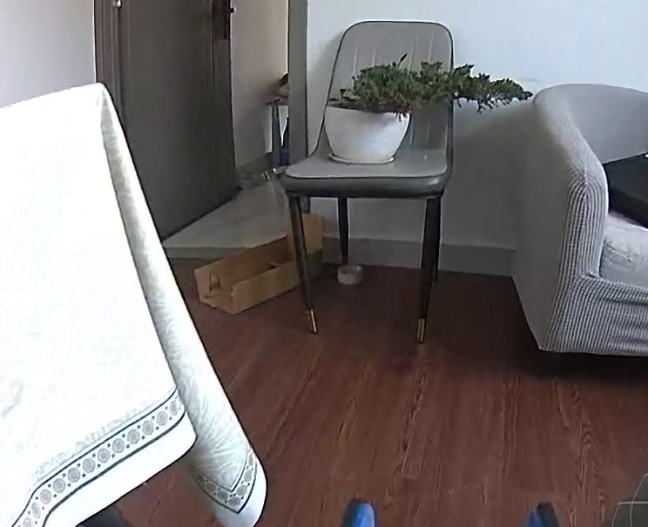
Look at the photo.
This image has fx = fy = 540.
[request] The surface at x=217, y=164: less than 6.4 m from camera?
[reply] Yes
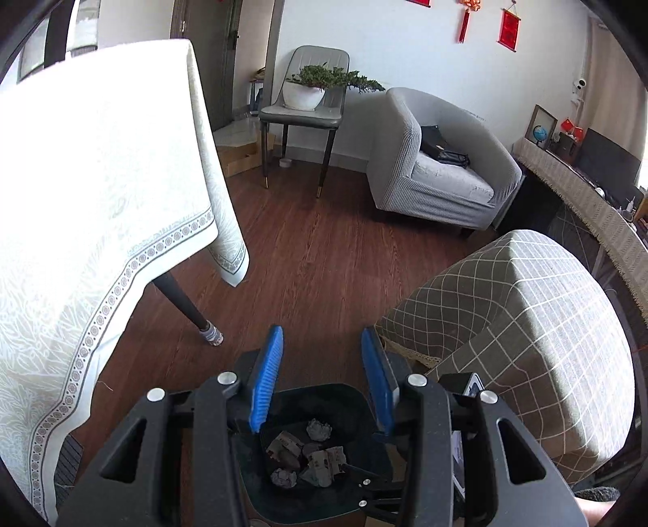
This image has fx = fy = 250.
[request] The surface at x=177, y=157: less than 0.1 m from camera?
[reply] No
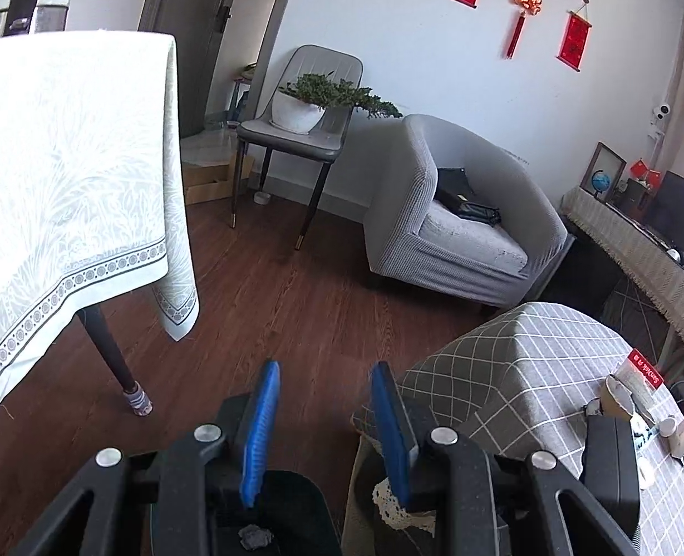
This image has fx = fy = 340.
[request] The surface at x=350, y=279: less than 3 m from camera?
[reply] Yes
